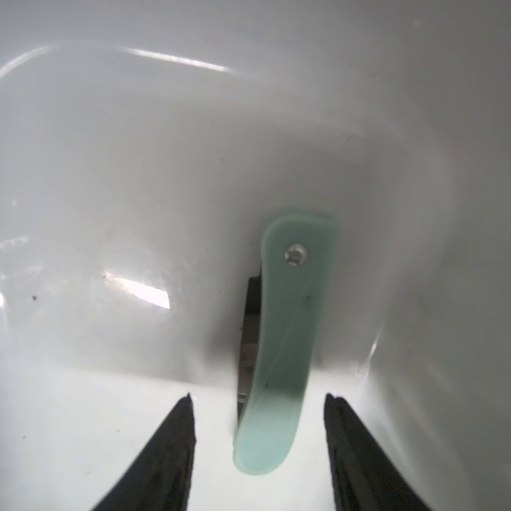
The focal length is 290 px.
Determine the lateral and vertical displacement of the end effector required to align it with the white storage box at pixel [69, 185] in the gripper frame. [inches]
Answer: Left 2.1 inches and up 2.7 inches
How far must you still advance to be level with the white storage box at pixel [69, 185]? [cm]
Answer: 1.2 centimetres
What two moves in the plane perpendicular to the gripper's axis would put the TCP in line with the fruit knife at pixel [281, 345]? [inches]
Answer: Right 0.1 inches and up 0.9 inches
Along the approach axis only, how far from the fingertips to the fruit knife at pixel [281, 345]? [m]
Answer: 0.007 metres
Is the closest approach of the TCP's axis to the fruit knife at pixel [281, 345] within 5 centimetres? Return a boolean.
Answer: True
